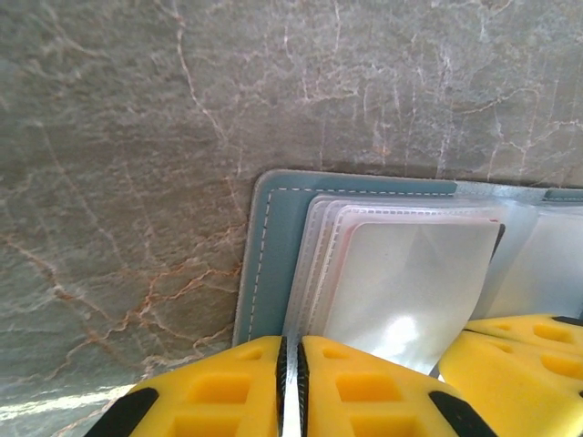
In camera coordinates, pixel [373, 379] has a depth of 7.0 cm.
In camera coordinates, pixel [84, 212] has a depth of 6.6 cm.
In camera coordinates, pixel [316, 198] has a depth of 8.2 cm.
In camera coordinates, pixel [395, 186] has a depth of 9.4 cm.
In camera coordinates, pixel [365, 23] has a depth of 7.2 cm.
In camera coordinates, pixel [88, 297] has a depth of 7.3 cm.
